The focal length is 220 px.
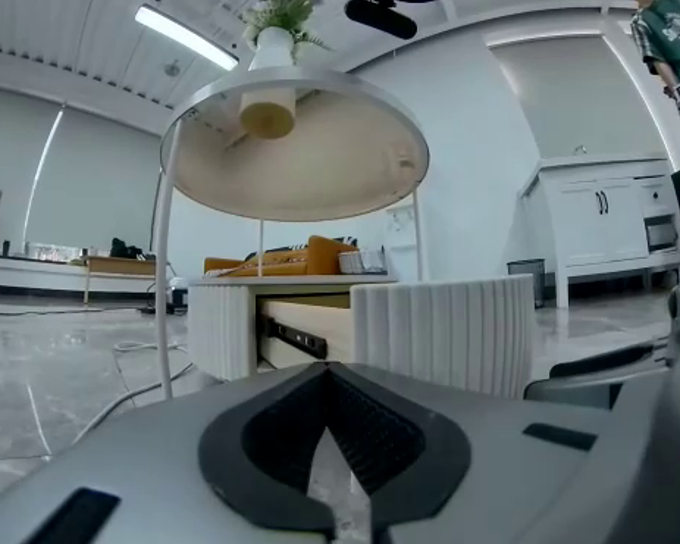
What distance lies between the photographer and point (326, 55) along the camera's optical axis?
1910 millimetres

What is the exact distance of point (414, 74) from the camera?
1698 millimetres

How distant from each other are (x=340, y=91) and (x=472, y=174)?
1757 millimetres

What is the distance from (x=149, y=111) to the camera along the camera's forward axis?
208.1cm

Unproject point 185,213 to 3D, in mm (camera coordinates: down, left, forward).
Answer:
(-844, 2306, 2810)

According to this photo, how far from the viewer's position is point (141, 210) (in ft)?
7.723

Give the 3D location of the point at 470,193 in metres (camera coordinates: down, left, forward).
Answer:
(-0.594, -1.027, 1.544)

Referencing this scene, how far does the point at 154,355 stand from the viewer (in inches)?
18.88

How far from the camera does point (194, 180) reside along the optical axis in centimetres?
40.6

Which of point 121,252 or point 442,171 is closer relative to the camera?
point 442,171

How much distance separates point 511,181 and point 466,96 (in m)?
0.885

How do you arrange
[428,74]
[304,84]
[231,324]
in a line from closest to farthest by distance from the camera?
[304,84]
[231,324]
[428,74]

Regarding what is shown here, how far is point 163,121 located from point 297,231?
2814 mm

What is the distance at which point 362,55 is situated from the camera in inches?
71.32

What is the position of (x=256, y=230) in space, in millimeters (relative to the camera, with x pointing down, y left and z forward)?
(-546, 1103, 2763)

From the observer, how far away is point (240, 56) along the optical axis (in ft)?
5.732

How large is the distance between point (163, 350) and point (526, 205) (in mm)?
1963

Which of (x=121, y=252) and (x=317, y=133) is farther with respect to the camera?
(x=121, y=252)

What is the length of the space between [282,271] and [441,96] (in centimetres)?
210.3

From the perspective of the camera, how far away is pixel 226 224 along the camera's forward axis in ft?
10.146

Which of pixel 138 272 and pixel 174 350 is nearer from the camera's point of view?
pixel 174 350

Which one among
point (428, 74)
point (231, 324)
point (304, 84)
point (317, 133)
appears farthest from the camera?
point (428, 74)

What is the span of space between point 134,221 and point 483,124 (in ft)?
13.593
